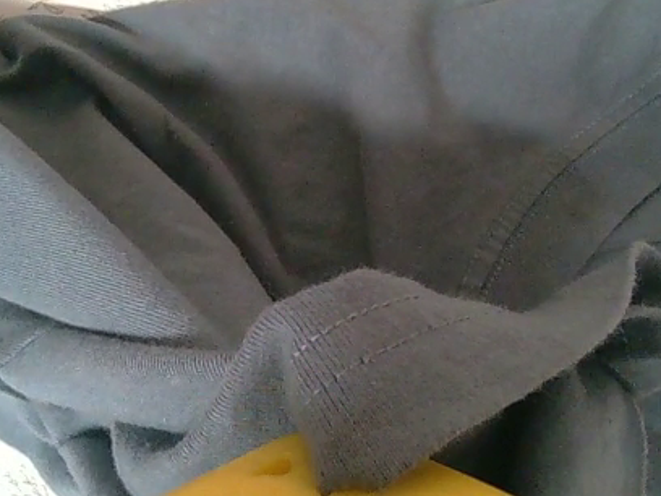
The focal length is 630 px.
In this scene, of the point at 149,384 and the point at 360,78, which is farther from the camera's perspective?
the point at 360,78

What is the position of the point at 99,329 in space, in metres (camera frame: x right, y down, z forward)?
(-0.063, 0.022, 0.171)

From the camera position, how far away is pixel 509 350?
3.70 inches

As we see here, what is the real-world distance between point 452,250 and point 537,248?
0.092 ft

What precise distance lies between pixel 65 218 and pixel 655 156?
0.618 feet

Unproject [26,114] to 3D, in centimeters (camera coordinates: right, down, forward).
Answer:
(-11.6, -5.1, 23.7)

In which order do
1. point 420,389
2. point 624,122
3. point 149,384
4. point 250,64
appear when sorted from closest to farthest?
point 420,389, point 149,384, point 624,122, point 250,64

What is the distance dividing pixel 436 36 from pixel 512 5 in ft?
0.099

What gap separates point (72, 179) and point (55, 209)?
55 mm

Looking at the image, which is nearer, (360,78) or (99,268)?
(99,268)

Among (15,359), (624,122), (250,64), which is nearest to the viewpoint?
(15,359)

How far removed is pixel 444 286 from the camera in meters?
0.220

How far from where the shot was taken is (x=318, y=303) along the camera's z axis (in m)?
0.092

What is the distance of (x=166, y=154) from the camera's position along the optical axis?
0.771 ft

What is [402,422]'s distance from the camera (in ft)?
0.262

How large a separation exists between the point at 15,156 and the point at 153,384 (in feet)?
0.250

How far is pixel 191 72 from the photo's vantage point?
247 mm

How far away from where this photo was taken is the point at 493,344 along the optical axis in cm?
9.4

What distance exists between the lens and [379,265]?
22.6 cm

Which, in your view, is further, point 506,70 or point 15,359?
point 506,70

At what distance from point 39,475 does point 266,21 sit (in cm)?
19.6

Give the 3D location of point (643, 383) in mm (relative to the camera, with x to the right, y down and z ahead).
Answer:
(87, 37, 178)

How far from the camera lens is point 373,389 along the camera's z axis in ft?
0.269
